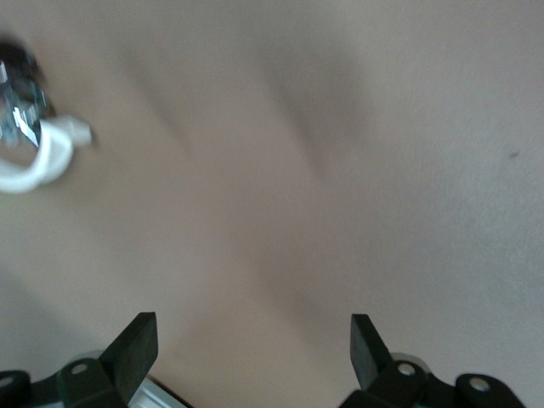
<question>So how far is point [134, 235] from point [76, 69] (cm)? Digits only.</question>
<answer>15.1</answer>
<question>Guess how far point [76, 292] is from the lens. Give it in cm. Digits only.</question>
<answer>39.0</answer>
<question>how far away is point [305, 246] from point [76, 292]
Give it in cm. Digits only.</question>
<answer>29.6</answer>
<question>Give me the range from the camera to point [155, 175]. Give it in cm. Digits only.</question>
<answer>28.0</answer>
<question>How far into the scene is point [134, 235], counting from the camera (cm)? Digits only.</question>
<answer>32.0</answer>
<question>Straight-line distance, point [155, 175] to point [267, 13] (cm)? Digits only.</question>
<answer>15.5</answer>
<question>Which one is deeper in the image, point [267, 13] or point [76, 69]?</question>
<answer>point [76, 69]</answer>
